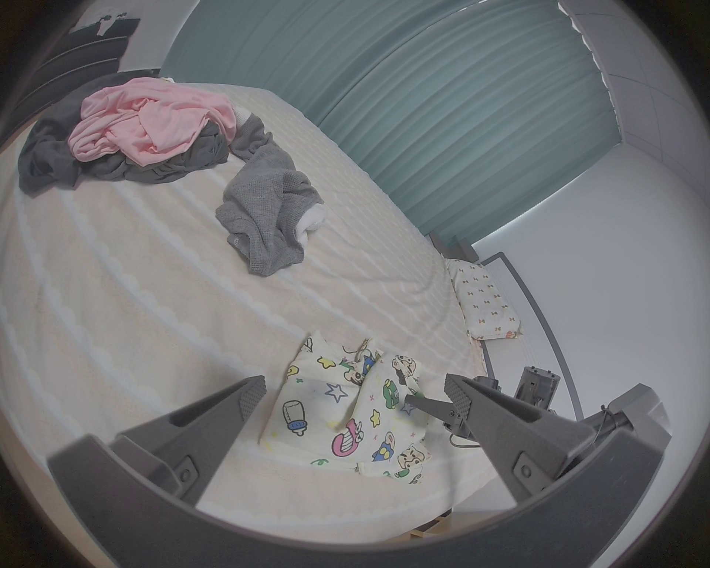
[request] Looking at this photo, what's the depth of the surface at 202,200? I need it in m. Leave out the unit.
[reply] 0.238
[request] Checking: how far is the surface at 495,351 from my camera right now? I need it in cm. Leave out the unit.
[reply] 101.1
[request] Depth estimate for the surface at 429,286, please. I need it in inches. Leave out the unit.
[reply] 30.7
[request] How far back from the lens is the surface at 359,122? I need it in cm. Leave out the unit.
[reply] 108.9
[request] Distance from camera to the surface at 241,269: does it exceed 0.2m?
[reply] Yes
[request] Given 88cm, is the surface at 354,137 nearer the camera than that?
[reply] No
